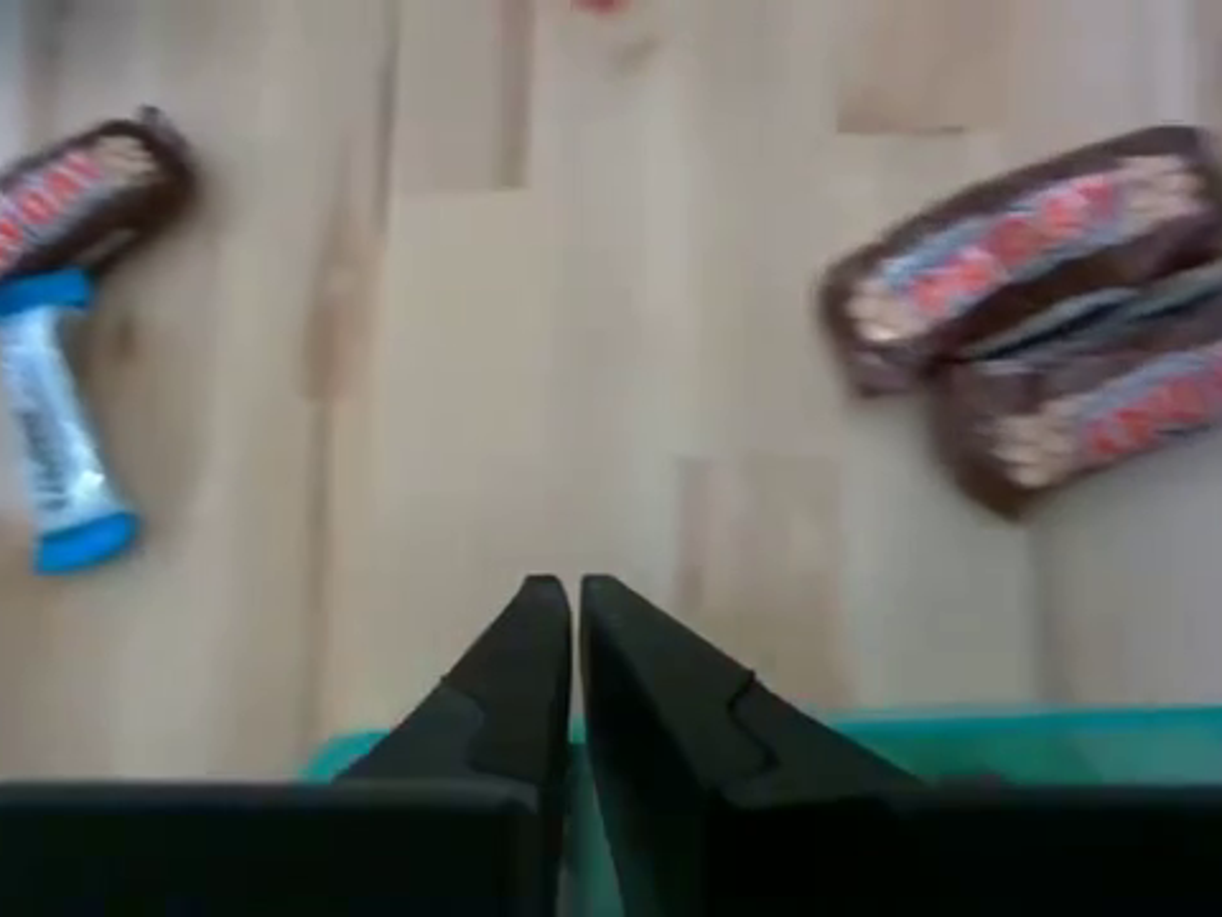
Question: Determine whether the dark brown candy bar @ x=1116, y=212 is wider than 2 centimeters. Answer yes or no.
Answer: yes

